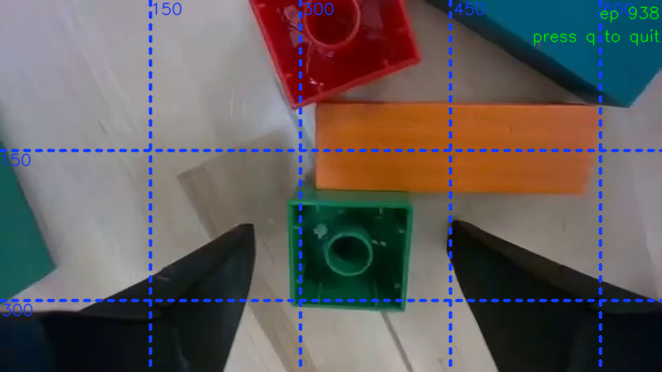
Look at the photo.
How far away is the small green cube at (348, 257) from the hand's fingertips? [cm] 1.6
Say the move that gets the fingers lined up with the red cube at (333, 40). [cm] 1.0 to the left, 6.0 up
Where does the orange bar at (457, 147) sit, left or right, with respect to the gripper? right
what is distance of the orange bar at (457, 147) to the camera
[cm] 8.8
